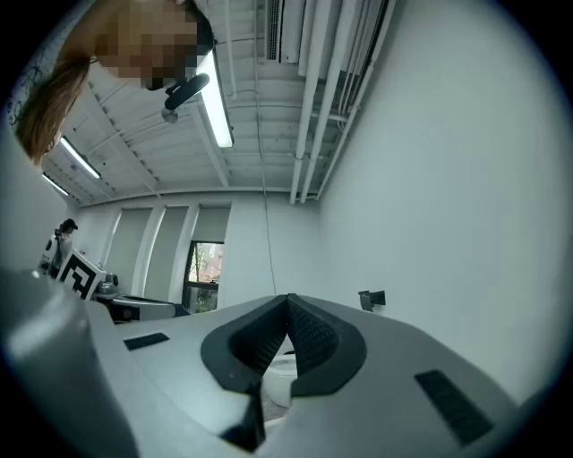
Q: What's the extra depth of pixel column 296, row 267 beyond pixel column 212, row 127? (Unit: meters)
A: About 0.80 metres
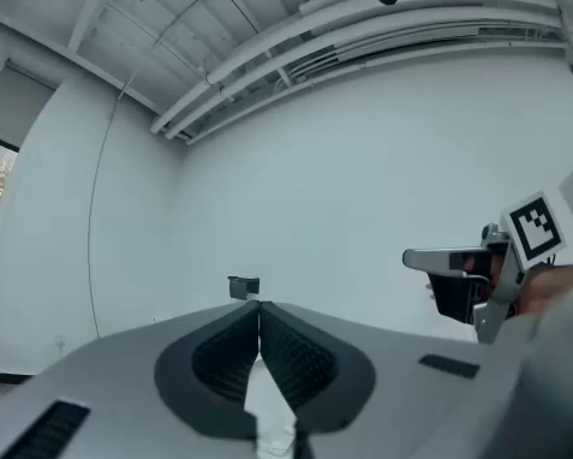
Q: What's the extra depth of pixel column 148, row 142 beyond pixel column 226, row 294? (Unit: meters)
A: About 0.27 metres
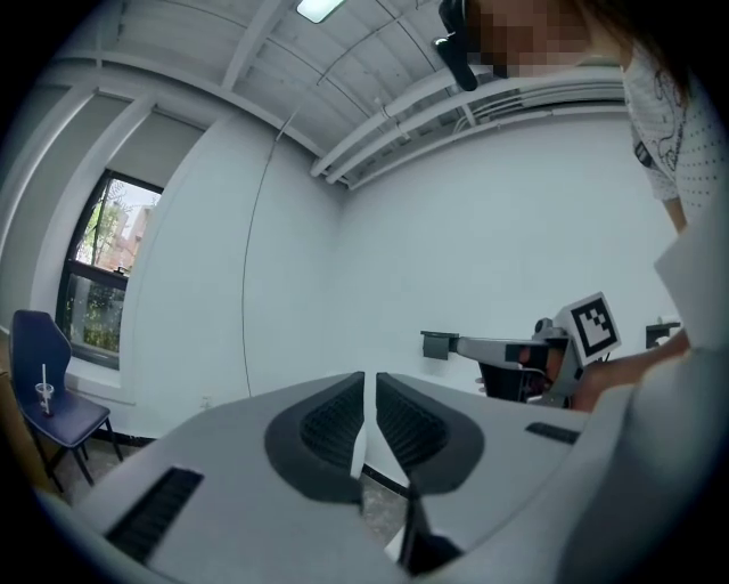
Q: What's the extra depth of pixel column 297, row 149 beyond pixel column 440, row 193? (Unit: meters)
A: About 0.35 metres
